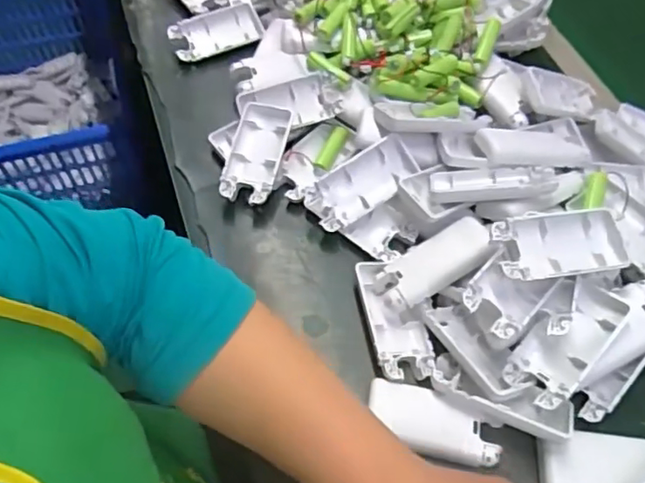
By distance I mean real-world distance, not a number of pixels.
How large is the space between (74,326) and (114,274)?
0.040 m

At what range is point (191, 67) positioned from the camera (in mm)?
607

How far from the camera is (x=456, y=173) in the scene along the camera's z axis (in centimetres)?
49.0

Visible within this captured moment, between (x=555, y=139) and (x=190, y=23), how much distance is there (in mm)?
387

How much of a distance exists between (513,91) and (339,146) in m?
0.166

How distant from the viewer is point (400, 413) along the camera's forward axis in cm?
42.0

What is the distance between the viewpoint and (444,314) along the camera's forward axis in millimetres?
451

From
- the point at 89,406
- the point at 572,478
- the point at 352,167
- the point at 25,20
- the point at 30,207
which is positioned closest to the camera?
the point at 89,406

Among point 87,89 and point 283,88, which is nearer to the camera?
point 283,88

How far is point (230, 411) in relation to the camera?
35.2cm

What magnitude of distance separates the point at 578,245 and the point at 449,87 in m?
0.191

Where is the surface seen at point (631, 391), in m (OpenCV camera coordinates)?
(0.224, 0.108, 0.432)

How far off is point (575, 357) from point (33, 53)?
140.1 cm

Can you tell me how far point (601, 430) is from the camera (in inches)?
16.40

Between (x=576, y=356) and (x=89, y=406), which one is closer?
(x=89, y=406)

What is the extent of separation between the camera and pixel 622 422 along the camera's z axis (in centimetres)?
42.4

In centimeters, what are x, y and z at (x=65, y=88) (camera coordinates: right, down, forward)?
(-61.1, -36.5, 137.9)

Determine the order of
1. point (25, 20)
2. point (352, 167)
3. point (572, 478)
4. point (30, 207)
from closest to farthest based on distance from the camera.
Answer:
point (30, 207), point (572, 478), point (352, 167), point (25, 20)

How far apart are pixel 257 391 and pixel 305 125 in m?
0.279

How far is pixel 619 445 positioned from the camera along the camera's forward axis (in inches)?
16.18

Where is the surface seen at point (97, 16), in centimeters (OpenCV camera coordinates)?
(-51.0, -51.1, 131.0)

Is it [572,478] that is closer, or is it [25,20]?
[572,478]

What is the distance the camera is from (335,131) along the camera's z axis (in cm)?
55.2
